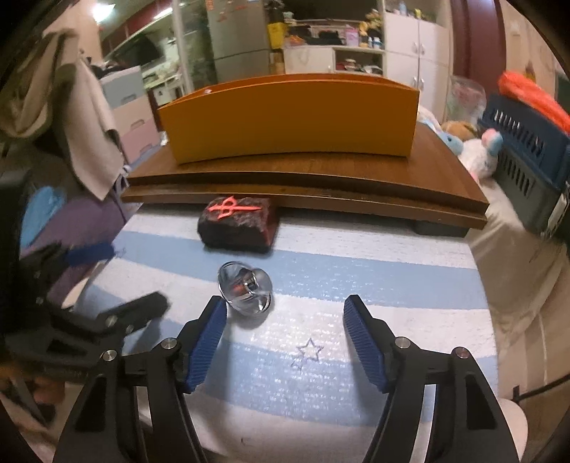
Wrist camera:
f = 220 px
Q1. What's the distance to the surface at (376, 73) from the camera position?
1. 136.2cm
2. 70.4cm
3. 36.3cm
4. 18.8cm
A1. 1

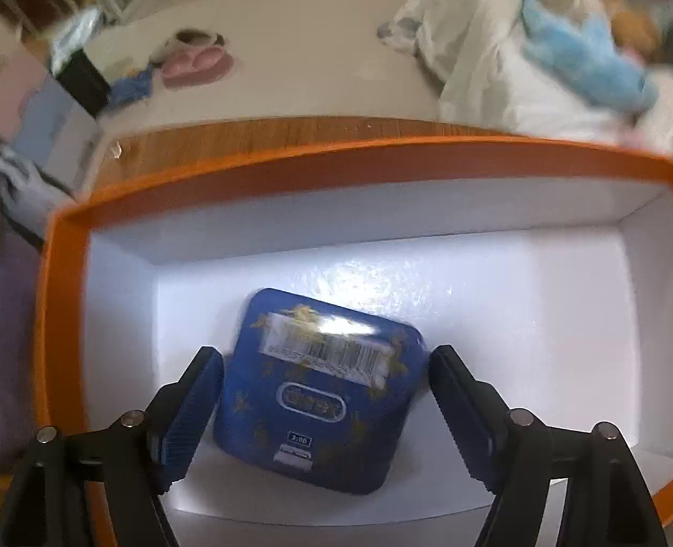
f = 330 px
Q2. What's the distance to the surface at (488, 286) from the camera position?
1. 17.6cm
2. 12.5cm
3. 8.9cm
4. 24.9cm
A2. 2

